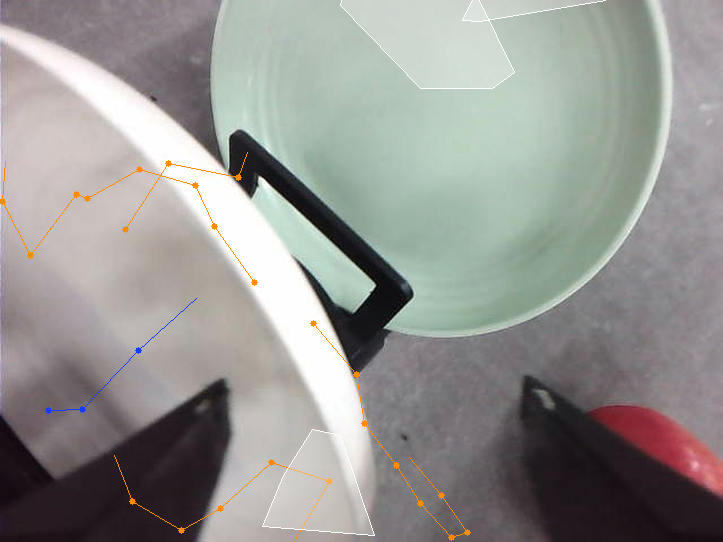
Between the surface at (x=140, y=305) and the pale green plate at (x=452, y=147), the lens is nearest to the surface at (x=140, y=305).
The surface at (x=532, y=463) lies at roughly 0.118m from the camera.
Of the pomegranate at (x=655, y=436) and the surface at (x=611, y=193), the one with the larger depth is the pomegranate at (x=655, y=436).
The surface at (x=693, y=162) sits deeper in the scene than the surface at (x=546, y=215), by 0.162m.
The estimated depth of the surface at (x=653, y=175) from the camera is 0.187m.
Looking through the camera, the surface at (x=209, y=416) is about 0.108m away.
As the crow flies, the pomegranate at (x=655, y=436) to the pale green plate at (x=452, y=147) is 0.163m.
